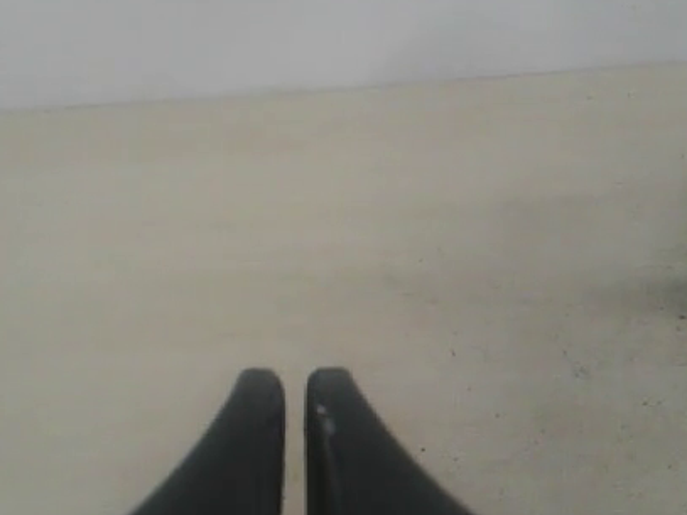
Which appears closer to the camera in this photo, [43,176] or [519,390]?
[519,390]

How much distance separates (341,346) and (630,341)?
0.129 m

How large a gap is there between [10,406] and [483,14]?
0.407 m

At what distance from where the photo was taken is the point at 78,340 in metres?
0.400

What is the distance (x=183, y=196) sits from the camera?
51.1cm

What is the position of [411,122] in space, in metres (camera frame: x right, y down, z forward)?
(0.047, -0.094, 0.576)

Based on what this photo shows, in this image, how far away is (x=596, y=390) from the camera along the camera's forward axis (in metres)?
0.361

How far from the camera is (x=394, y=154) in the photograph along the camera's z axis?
1.766 ft

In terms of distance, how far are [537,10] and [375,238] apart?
235 mm

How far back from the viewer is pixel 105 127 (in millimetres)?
600

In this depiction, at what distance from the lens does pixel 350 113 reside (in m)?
0.592

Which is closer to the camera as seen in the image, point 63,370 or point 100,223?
point 63,370

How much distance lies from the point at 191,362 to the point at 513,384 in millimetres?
145

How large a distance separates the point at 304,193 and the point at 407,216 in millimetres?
69

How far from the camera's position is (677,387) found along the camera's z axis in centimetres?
35.9

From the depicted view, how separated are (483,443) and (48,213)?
0.304 metres

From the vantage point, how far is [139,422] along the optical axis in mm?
352

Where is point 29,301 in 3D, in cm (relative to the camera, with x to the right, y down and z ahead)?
(-16.4, 2.3, 42.7)

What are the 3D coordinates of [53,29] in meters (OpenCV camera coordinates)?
(-0.210, -0.165, 0.589)

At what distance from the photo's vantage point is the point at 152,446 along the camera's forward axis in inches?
13.35

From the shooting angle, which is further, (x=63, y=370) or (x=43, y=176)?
(x=43, y=176)
